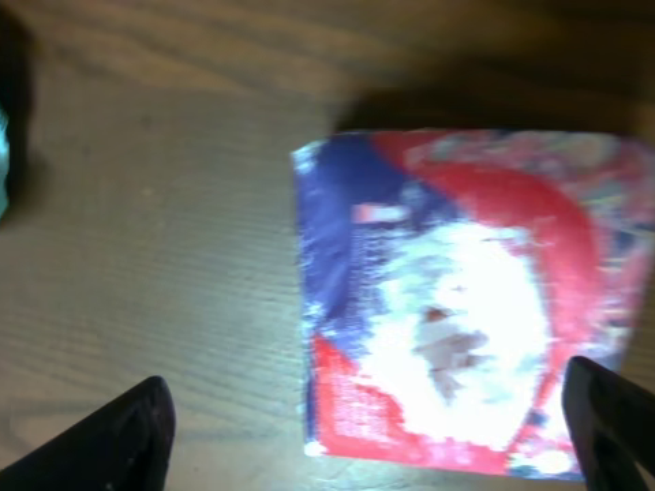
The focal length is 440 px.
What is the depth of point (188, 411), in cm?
25.2
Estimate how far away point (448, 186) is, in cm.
14.0
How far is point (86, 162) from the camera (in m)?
0.223
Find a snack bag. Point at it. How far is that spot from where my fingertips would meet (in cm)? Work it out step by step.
Where the fingertips would meet: at (353, 406), depth ≈ 9.5 cm
Snack bag: at (478, 232), depth ≈ 13.9 cm
Ahead = object depth - fingertip depth = 13.9 - 9.5 = 4.4 cm
Right of the fingertips ≈ 3.9 cm
Down from the fingertips ≈ -3.8 cm
Straight-line distance = √(ahead² + right² + down²) = √(4.4² + 3.9² + (-3.8)²) = 7.0 cm
